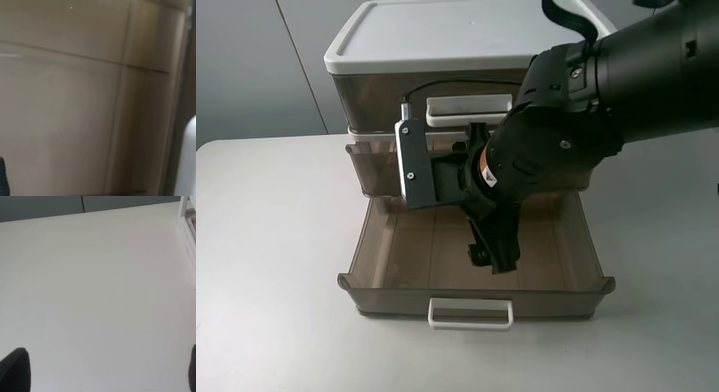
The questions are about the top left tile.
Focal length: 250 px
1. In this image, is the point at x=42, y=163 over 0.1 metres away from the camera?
Yes
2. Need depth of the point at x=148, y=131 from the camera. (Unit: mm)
281 millimetres
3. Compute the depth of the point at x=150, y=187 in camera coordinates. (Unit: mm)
301 millimetres
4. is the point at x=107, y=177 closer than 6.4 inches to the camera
No
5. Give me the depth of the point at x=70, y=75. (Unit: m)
0.228 metres
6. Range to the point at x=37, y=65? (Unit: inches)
8.4 inches
